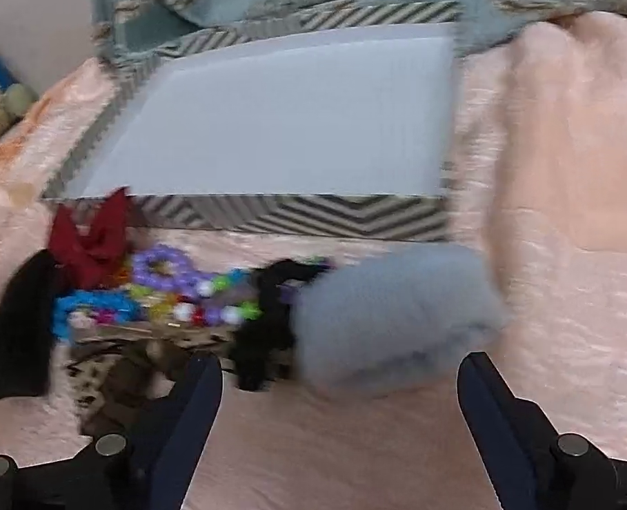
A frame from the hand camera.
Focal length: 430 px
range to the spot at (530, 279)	0.17 m
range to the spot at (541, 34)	0.27 m
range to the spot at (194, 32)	0.48 m
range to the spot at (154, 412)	0.08 m
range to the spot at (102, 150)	0.38 m
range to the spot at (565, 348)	0.16 m
